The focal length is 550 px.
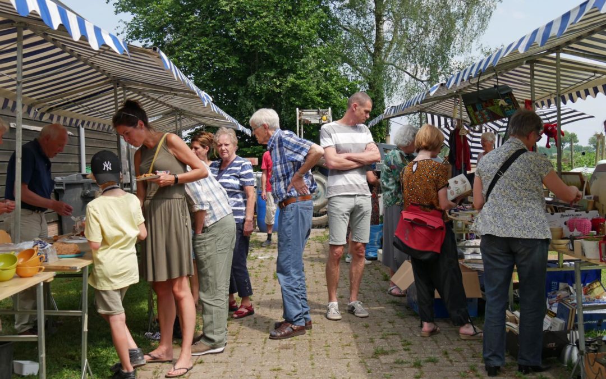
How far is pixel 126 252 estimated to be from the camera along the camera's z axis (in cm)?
378

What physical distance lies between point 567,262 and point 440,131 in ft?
6.66

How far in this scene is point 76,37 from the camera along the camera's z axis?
3055 millimetres

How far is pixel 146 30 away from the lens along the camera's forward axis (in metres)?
23.5

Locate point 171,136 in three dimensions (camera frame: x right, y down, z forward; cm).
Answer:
(-95, -38, 404)

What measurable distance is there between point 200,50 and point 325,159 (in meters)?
17.6

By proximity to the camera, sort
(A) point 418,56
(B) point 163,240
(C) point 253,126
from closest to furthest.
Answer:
(B) point 163,240 → (C) point 253,126 → (A) point 418,56

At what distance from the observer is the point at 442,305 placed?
17.7 feet

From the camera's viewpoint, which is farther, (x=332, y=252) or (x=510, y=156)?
(x=332, y=252)

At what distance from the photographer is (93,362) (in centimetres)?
435

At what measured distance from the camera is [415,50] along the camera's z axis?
23844 mm

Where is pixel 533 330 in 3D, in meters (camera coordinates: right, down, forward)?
(1.60, 0.97, 3.83)

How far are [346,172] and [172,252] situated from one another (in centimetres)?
198

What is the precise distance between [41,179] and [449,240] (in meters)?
3.67

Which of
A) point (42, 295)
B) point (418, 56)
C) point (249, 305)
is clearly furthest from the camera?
point (418, 56)

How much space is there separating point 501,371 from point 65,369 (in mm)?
3273

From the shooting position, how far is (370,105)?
17.3 feet

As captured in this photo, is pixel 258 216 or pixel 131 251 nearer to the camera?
pixel 131 251

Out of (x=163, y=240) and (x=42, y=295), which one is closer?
(x=42, y=295)

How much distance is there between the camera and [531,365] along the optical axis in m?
3.88

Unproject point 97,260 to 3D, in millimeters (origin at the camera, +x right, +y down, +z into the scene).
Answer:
(-1369, 471, 3689)

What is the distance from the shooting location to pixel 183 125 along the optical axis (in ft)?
38.4

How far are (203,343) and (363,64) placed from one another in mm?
21723
